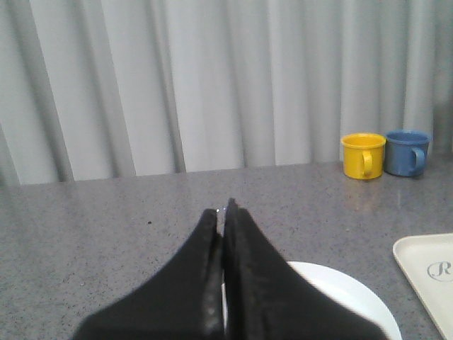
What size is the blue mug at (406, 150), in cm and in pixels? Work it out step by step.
Actual size ≈ 9.0 cm
Edge pixels: (405, 176), (408, 130)
Apparent size = √((408 - 405)² + (176 - 130)²) = 46 px
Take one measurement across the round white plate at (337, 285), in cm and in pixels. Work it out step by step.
Actual size ≈ 11.5 cm
Edge pixels: (305, 262), (398, 327)
Apparent size = √((398 - 305)² + (327 - 262)²) = 113 px
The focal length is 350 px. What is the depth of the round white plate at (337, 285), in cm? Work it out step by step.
Depth = focal length · actual size / apparent size = 350 · 11.5 / 113 = 35.6 cm
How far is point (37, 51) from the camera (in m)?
0.728
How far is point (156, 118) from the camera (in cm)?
74.0
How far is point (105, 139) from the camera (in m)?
0.771
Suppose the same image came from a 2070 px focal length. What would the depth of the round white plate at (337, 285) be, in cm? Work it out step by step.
Depth = focal length · actual size / apparent size = 2070 · 11.5 / 113 = 210.7 cm
